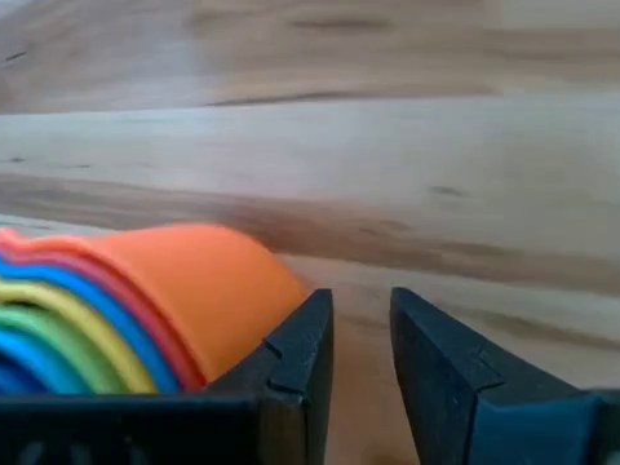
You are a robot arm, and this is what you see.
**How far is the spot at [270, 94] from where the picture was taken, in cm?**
12.3 cm

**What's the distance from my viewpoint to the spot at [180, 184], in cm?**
14.5 cm

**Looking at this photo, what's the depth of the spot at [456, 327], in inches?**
3.1 in

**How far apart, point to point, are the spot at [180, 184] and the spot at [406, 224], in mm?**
79 mm

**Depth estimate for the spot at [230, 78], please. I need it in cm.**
12.8 cm

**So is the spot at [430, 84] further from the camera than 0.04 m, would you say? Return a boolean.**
true

